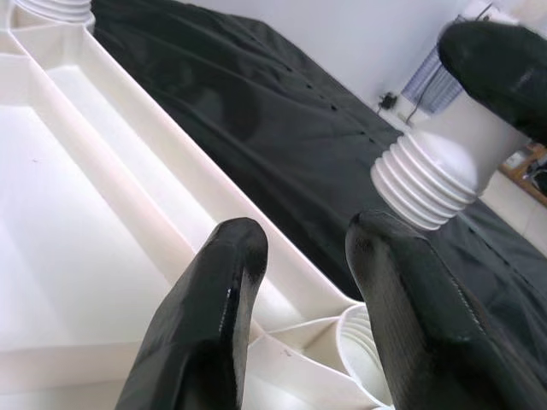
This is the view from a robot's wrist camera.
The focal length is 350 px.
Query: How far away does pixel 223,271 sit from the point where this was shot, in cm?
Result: Looks like 6.7 cm.
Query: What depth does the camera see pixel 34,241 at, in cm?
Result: Somewhere near 18.0 cm.
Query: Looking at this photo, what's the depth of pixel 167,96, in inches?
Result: I'd say 14.9 in.
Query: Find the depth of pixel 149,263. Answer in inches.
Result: It's roughly 7.7 in from the lens.
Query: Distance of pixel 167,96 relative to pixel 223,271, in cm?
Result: roughly 35.5 cm
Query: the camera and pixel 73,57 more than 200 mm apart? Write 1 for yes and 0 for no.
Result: 1
